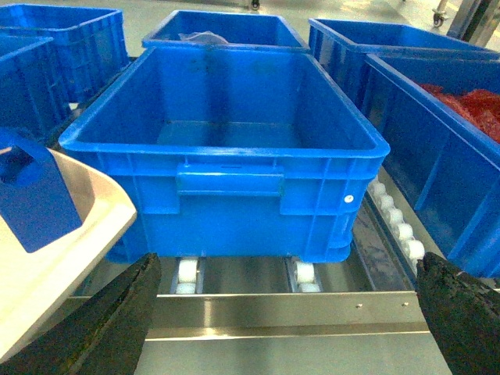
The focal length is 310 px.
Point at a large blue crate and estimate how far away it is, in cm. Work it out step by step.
Location: (226, 156)
Edge pixels: (70, 154), (385, 154)
Apparent size = 385 - 70 = 315 px
Real size ≈ 29.8 cm
Depth = focal length * real size / apparent size = 310 * 29.8 / 315 = 29.3 cm
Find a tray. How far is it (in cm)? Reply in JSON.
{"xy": [79, 233], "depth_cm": 27.3}
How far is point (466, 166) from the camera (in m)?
0.381
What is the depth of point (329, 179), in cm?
31.1
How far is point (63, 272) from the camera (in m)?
0.250
